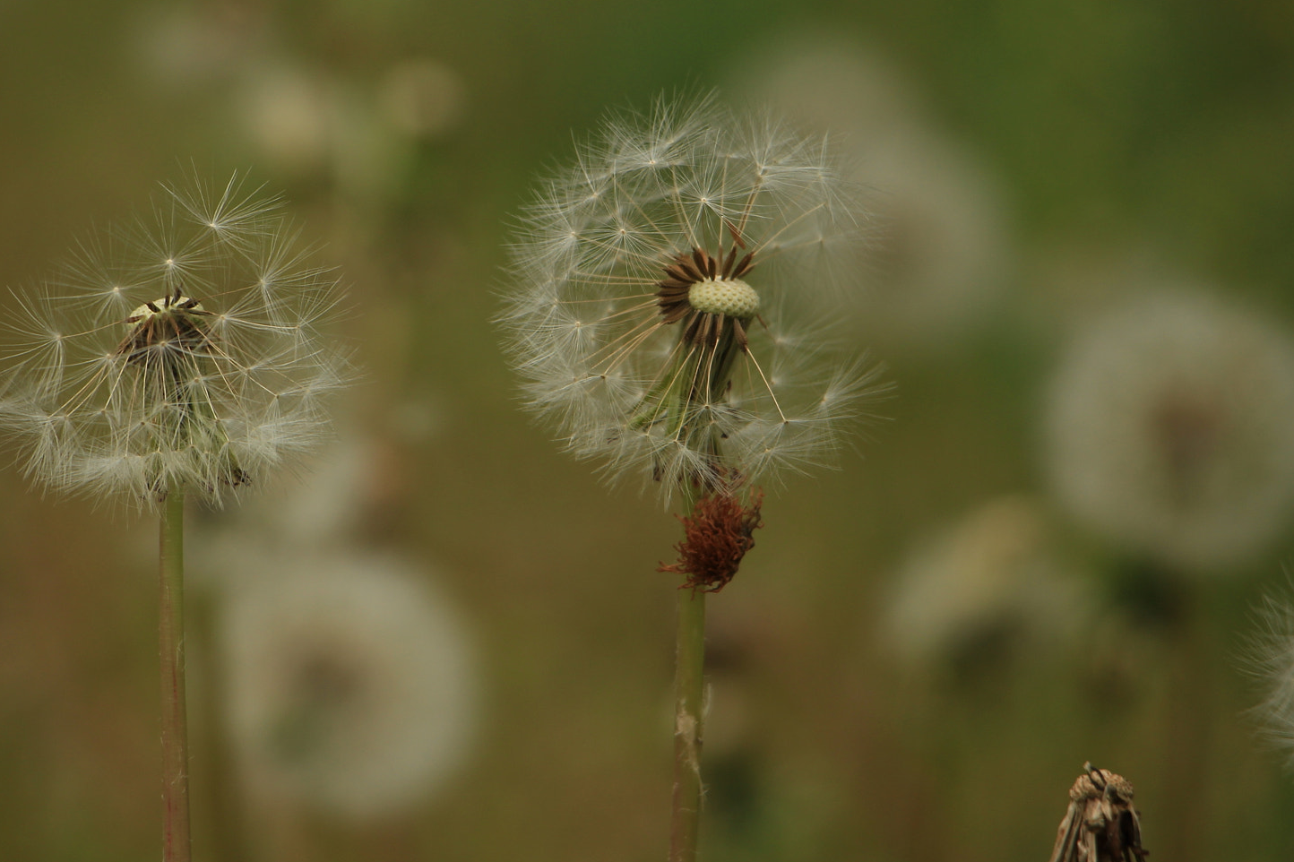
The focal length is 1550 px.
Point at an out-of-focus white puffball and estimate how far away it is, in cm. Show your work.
Position in the image: (347, 682)
Edge pixels: (264, 563), (426, 797)
Size in the image = sqrt((426 - 264)**2 + (797 - 563)**2) = 285 px
Physical size ~ 5.0 cm
Distance = focal length * physical size / size in the image = 1550 * 5.0 / 285 = 27.2 cm
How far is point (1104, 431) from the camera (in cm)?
26.5
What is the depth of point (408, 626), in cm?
28.0
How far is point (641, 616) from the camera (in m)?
0.324
